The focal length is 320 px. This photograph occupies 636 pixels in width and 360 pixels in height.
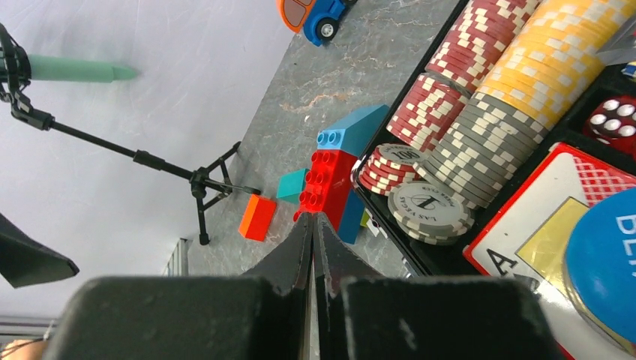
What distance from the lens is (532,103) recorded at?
137 mm

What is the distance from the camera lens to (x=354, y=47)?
1.163ft

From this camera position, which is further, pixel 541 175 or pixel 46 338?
pixel 46 338

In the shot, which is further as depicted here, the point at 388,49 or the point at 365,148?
the point at 388,49

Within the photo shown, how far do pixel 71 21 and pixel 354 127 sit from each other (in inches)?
19.82

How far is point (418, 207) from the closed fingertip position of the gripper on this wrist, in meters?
0.054

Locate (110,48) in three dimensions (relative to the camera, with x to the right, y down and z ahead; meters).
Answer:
(-0.329, -0.213, 0.513)

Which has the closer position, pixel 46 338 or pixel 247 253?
pixel 247 253

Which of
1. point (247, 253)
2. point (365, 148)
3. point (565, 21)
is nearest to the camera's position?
point (565, 21)

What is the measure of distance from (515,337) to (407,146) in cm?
19.8

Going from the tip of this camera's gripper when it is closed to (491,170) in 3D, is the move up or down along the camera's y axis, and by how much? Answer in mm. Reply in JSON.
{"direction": "up", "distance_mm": 22}

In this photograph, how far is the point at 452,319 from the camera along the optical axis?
0.103ft

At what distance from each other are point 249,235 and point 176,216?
15.11 inches

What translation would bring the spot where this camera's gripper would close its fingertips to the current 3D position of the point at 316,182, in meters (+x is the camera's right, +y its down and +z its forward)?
(0.001, -0.016, 0.089)

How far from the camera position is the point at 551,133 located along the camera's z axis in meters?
0.141

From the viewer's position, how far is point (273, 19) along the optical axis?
56.3cm

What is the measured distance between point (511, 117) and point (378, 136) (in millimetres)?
95

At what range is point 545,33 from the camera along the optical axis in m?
0.135

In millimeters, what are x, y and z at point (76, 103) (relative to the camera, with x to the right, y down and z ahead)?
(-398, -128, 532)

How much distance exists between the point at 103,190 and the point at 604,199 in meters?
0.718

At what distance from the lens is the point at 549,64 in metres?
0.133

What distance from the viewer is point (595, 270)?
0.346 ft

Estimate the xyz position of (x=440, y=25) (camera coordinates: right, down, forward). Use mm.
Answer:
(99, -124, 256)

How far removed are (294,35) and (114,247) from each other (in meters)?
0.569

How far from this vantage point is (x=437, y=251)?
0.159 metres

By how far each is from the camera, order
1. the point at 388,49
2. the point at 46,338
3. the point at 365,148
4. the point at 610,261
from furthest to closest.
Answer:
1. the point at 46,338
2. the point at 388,49
3. the point at 365,148
4. the point at 610,261

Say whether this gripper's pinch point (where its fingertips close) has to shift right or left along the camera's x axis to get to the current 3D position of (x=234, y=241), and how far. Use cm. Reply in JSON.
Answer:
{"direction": "left", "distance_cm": 11.8}
